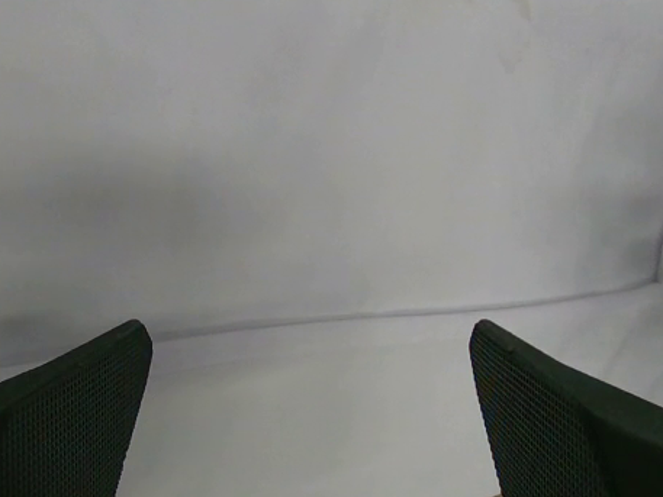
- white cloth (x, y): [327, 170]
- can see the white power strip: no
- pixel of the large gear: not in the image
